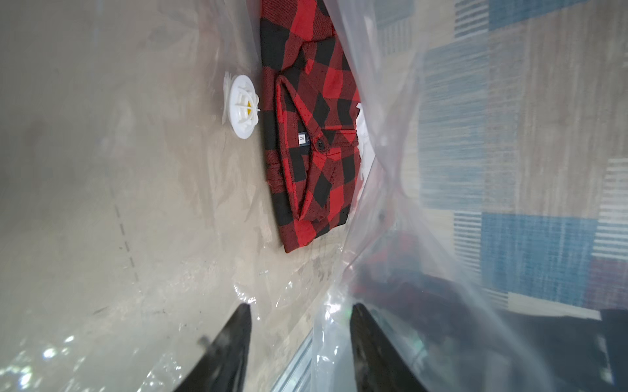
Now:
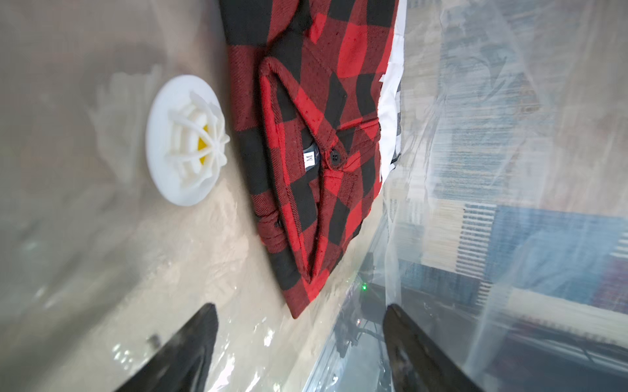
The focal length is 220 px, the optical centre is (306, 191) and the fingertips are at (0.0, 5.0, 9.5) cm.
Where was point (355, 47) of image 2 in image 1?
[334, 81]
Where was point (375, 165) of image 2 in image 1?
[355, 164]
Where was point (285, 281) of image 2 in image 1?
[281, 218]
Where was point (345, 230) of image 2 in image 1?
[328, 202]
